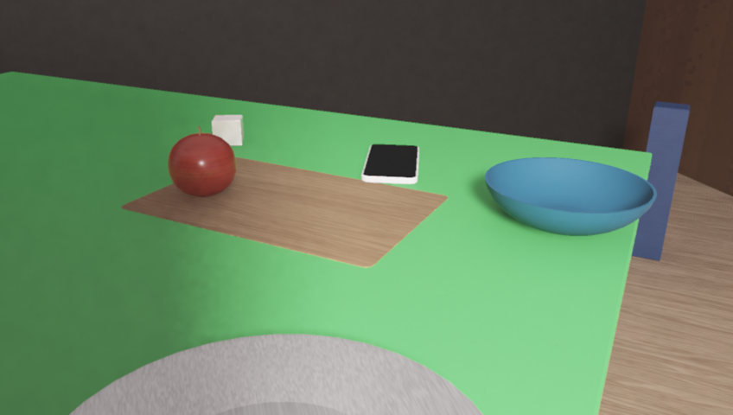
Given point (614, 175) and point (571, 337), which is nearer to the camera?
point (571, 337)

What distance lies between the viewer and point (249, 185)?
83.0cm

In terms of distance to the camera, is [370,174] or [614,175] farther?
[370,174]

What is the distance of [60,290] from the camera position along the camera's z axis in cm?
58.2

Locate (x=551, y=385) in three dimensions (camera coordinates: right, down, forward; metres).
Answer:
(0.128, 0.123, 0.469)

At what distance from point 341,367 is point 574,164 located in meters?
0.458

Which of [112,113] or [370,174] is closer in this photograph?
[370,174]

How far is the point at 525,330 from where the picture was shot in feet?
1.749

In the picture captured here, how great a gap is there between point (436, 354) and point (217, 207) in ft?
1.173

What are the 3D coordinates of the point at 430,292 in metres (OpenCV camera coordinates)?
(0.055, 0.074, 0.588)

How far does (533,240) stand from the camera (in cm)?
69.2

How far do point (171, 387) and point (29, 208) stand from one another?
416 millimetres

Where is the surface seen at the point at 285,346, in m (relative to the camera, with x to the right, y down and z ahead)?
(-0.057, 0.098, 0.477)

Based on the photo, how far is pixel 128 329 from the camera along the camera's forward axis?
52.6 centimetres

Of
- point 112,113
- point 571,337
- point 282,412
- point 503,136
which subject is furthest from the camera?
point 112,113

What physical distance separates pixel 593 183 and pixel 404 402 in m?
0.455

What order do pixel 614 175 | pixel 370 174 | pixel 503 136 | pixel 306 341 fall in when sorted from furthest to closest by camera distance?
pixel 503 136
pixel 370 174
pixel 614 175
pixel 306 341

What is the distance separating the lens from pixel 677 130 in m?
2.342

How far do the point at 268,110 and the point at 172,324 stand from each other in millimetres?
707

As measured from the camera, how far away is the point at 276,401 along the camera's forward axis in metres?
0.441

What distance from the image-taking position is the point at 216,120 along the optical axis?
3.183ft

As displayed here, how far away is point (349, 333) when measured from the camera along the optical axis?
526 mm
